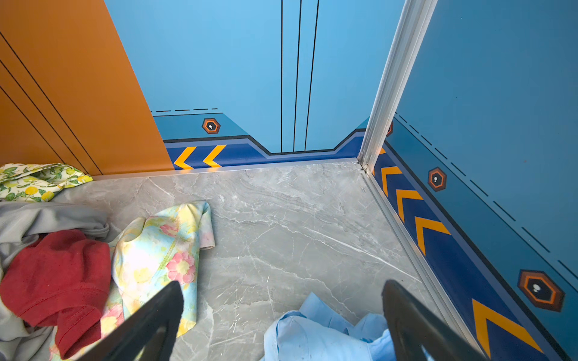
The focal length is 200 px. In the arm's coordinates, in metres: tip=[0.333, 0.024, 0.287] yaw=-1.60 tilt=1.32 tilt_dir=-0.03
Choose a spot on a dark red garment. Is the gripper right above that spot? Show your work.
Dark red garment: at (55, 283)
Going straight down, the gripper lands at: (281, 352)
Gap right in the image ≈ -0.294 m
Gap up in the image ≈ 0.076 m
Image right, in the arm's axes = (cos(yaw), sin(yaw)) = (cos(-1.60), sin(-1.60)) = (-0.029, -1.000)
Image up, in the arm's axes = (-sin(yaw), cos(yaw)) = (1.000, -0.029)
Move = gap right × image right + gap up × image up = -0.294 × (-0.029, -1.000) + 0.076 × (1.000, -0.029) = (0.085, 0.292) m
New position = tip + move = (0.333, 0.024) + (0.085, 0.292) = (0.418, 0.316) m
Length of the move = √(0.085² + 0.292²) = 0.304 m
Lined up (within 0.02 m)? 0.304 ≥ 0.02, so no
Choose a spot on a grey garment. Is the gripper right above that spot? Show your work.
Grey garment: at (49, 221)
Going straight down, the gripper lands at: (281, 352)
Gap right in the image ≈ -0.370 m
Gap up in the image ≈ 0.163 m
Image right, in the arm's axes = (cos(yaw), sin(yaw)) = (cos(-1.60), sin(-1.60)) = (-0.029, -1.000)
Image up, in the arm's axes = (-sin(yaw), cos(yaw)) = (1.000, -0.029)
Move = gap right × image right + gap up × image up = -0.370 × (-0.029, -1.000) + 0.163 × (1.000, -0.029) = (0.174, 0.365) m
New position = tip + move = (0.333, 0.024) + (0.174, 0.365) = (0.507, 0.389) m
Length of the move = √(0.174² + 0.365²) = 0.404 m
Lined up (within 0.02 m)? 0.404 ≥ 0.02, so no
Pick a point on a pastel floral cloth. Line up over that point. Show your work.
Pastel floral cloth: at (159, 243)
Going straight down, the gripper lands at: (281, 352)
Gap right in the image ≈ -0.186 m
Gap up in the image ≈ 0.133 m
Image right, in the arm's axes = (cos(yaw), sin(yaw)) = (cos(-1.60), sin(-1.60)) = (-0.029, -1.000)
Image up, in the arm's axes = (-sin(yaw), cos(yaw)) = (1.000, -0.029)
Move = gap right × image right + gap up × image up = -0.186 × (-0.029, -1.000) + 0.133 × (1.000, -0.029) = (0.138, 0.182) m
New position = tip + move = (0.333, 0.024) + (0.138, 0.182) = (0.471, 0.206) m
Length of the move = √(0.138² + 0.182²) = 0.228 m
Lined up already (within 0.02 m)? 0.228 ≥ 0.02, so no
